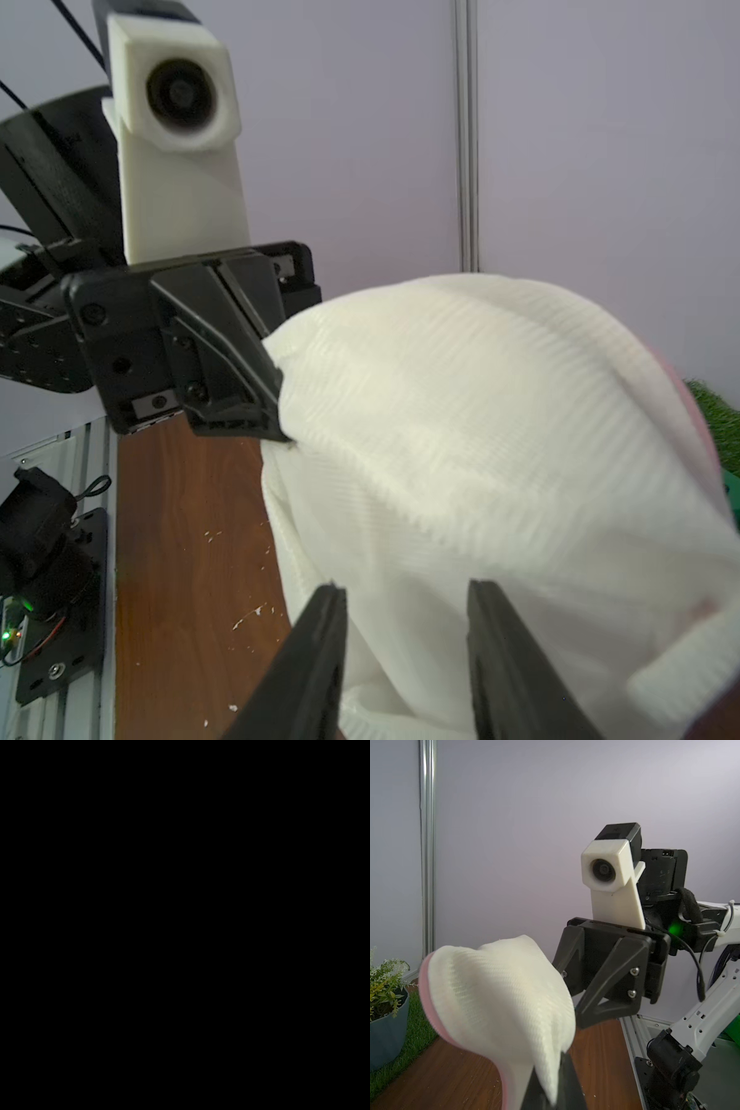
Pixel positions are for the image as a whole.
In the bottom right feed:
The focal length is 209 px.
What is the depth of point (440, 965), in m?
0.092
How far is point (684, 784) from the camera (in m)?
0.516
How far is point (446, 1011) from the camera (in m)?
0.085
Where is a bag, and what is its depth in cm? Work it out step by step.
Location: (499, 995)
Opposite edges: (454, 946), (558, 1079)
Size in the image = sqrt((558 - 454)^2 + (1079 - 946)^2) = 169 px
True size ≈ 6.8 cm
Distance = focal length * true size / size in the image = 209 * 6.8 / 169 = 8.4 cm
